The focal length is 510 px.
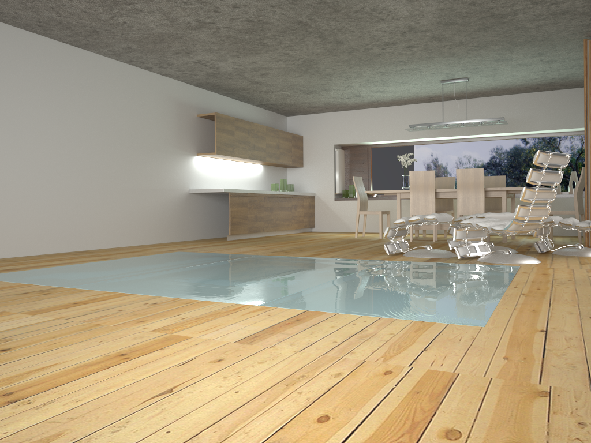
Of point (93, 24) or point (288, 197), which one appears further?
point (288, 197)

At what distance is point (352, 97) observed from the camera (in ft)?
29.7

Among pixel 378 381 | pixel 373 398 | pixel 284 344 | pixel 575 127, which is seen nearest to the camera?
pixel 373 398

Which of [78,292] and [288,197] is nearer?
[78,292]

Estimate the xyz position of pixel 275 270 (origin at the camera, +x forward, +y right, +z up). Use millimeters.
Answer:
(4140, -161, -519)

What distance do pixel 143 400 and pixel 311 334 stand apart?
0.83m

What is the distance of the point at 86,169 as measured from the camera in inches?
246

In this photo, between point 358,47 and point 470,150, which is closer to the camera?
point 358,47

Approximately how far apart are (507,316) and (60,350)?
6.18 ft

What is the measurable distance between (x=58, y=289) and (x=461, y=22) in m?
4.62

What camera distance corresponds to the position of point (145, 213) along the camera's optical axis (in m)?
7.14

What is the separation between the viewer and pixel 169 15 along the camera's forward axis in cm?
514

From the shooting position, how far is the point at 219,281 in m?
3.54

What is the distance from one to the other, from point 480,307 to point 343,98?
701cm

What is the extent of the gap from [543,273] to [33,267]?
13.7ft

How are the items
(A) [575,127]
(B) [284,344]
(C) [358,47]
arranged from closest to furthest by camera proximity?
(B) [284,344] → (C) [358,47] → (A) [575,127]

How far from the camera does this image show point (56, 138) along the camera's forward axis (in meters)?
5.88

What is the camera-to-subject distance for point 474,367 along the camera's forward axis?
5.28ft

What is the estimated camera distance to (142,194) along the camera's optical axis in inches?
279

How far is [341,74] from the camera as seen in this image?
7.46m

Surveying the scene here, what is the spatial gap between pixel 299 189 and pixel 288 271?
6.83 m

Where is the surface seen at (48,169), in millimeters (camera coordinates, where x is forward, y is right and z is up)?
(5781, -2794, 417)

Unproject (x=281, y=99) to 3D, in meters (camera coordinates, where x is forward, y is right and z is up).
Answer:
(9.19, -0.25, 1.92)
